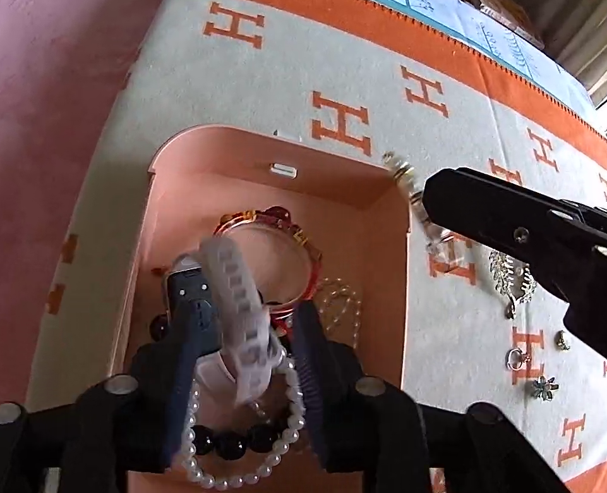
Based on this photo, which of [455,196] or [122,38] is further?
[122,38]

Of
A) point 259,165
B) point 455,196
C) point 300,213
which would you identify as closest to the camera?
point 455,196

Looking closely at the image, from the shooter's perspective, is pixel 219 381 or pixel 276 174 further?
pixel 276 174

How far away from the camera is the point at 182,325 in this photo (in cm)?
10.1

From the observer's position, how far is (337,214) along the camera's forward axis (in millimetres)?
235

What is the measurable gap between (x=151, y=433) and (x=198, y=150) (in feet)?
0.475

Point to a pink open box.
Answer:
[280, 154]

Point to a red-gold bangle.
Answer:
(306, 243)

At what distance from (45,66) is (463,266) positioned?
45.7cm

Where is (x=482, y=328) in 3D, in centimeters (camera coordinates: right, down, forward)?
(13.0, 6.0, 25.6)

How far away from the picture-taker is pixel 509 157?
33.4 centimetres

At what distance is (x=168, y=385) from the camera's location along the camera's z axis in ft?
0.260

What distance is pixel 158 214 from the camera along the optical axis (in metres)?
0.196

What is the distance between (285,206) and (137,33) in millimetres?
332

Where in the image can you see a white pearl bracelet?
(236, 480)

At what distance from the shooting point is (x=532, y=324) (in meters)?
0.277

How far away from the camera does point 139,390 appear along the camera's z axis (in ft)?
0.250

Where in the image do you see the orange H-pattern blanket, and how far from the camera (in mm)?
(306,59), 278 mm

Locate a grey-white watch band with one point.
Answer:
(242, 318)

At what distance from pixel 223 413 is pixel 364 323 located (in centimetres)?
9.0

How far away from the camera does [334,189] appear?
22.5 centimetres

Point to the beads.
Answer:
(407, 176)

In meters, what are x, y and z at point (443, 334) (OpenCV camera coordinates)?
(0.093, 0.058, 0.242)
